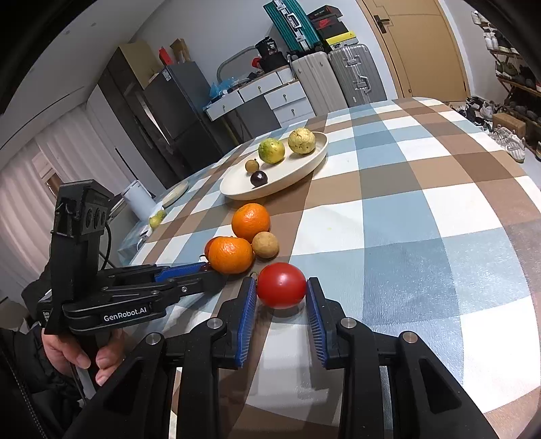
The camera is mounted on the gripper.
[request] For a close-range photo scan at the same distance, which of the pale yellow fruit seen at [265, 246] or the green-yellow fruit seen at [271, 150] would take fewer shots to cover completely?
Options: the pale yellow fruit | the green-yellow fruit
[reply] the pale yellow fruit
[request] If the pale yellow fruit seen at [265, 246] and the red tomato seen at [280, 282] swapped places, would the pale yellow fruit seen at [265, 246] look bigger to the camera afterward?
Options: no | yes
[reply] yes
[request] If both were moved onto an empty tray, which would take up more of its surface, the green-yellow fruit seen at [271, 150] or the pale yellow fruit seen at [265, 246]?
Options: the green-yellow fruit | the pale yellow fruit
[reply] the green-yellow fruit
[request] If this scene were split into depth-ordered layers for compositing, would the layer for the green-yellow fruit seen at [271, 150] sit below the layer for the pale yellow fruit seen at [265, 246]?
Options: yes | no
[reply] yes
